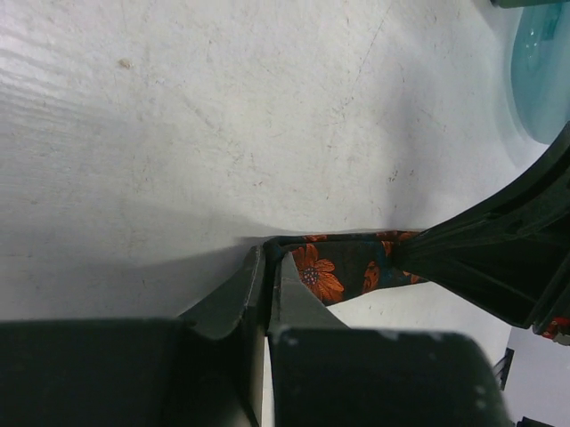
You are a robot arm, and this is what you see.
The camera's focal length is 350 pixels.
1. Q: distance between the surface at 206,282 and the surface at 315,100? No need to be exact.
approx. 10 centimetres
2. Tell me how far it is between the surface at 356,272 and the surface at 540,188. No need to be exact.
approx. 10 centimetres
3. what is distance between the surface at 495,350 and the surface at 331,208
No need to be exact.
approx. 63 centimetres
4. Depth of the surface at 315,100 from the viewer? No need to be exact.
approx. 16 centimetres
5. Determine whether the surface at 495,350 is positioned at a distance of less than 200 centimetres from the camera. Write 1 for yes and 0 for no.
1
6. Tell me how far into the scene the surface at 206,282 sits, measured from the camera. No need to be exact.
approx. 14 centimetres
